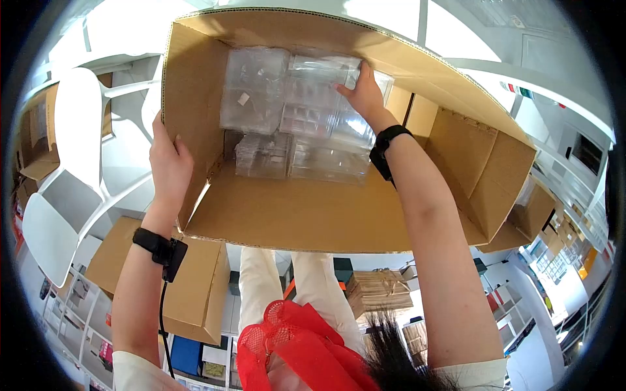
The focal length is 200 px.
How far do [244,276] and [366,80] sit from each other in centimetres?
64.0

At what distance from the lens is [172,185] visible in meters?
0.215

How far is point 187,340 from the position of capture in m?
0.712

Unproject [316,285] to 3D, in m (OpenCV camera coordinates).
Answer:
(0.003, 0.217, 0.446)

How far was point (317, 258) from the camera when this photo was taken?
50.7cm

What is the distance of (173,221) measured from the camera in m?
0.221

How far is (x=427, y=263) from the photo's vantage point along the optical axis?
18.2cm

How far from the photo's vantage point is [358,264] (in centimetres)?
125.8

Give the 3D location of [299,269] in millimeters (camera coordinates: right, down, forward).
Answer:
(-43, 203, 522)

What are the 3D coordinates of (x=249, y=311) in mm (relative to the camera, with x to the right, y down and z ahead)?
(-179, 320, 461)

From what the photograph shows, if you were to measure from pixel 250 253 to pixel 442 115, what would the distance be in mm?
971

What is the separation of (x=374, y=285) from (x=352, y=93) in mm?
1142

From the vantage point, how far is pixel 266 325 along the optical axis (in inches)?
15.34

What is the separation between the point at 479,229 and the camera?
0.489 meters

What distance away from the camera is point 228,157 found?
533mm
